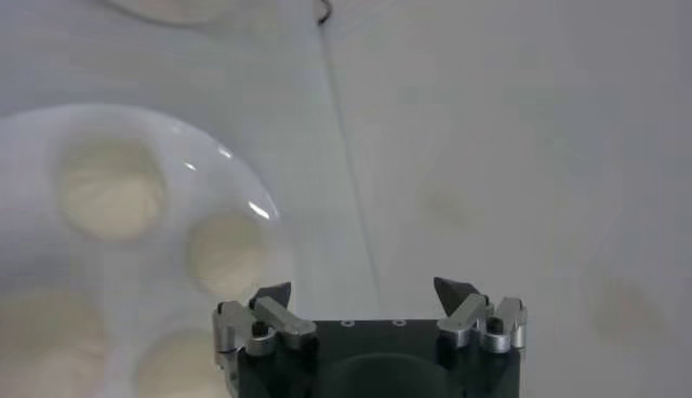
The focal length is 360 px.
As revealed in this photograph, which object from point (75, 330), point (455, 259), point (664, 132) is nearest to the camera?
point (75, 330)

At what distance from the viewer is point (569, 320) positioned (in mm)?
424

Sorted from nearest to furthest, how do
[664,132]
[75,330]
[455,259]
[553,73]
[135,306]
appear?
[75,330], [135,306], [664,132], [553,73], [455,259]

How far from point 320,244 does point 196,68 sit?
267 millimetres

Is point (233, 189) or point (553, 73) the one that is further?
point (553, 73)

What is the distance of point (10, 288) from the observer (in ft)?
0.79

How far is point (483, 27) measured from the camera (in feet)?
1.57

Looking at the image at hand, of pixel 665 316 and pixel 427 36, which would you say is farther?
pixel 427 36

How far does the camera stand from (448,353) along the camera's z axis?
0.468 ft

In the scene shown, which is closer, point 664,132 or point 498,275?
point 664,132

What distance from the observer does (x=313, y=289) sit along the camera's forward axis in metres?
0.47

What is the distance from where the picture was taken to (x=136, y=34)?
1.165 feet

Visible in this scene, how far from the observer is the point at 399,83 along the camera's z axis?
0.55 m

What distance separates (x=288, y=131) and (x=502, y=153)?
289 mm

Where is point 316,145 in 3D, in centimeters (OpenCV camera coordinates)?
(-4.9, -9.1, 54.1)

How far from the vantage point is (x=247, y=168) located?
396 mm

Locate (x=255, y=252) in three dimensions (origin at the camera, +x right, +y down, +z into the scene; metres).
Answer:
(-0.104, 0.052, 0.397)

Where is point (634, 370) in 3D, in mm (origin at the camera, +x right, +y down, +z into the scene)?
(315, 182, 389)

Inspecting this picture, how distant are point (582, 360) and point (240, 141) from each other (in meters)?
0.48

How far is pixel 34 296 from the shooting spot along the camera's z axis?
248 mm

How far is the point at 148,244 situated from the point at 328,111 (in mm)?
357

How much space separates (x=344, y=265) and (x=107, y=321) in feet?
1.03

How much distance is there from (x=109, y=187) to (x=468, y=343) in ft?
0.98
